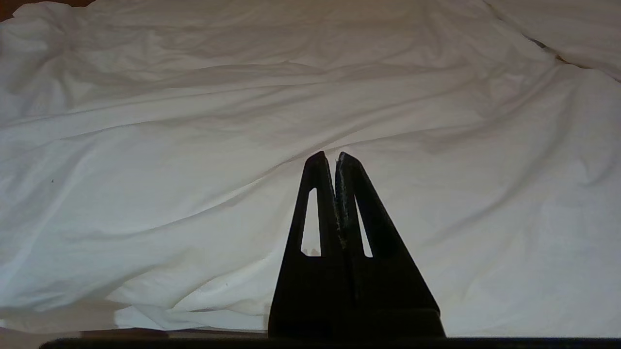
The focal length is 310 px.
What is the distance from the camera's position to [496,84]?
1.802 feet

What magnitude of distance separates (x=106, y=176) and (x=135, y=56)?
1.257 feet

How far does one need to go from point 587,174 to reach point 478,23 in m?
0.500

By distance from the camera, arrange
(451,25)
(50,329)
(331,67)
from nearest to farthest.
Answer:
(50,329), (331,67), (451,25)

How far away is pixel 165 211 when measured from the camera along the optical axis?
0.336m

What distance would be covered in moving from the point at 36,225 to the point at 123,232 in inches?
3.86

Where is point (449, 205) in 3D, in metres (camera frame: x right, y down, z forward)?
(0.149, 0.033, 0.347)

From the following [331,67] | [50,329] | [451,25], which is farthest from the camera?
[451,25]

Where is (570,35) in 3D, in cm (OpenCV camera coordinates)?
(48.7, -26.6, 59.8)

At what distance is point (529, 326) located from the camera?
0.289 meters

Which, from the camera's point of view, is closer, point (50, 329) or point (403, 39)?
point (50, 329)

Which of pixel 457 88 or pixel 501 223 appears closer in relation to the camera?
pixel 501 223

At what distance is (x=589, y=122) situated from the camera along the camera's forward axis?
0.428 metres

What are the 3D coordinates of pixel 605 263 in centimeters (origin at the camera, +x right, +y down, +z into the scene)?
(29.5, 8.9, 31.9)

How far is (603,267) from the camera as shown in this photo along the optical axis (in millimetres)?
316

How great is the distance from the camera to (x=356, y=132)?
410 millimetres

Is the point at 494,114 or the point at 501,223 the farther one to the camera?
the point at 494,114

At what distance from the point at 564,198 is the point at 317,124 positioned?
0.989ft

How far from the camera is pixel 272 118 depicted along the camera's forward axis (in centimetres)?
40.5

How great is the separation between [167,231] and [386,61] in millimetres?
491

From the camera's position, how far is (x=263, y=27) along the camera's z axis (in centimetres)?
74.9

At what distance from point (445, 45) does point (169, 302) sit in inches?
26.27

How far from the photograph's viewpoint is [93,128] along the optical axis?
390 mm
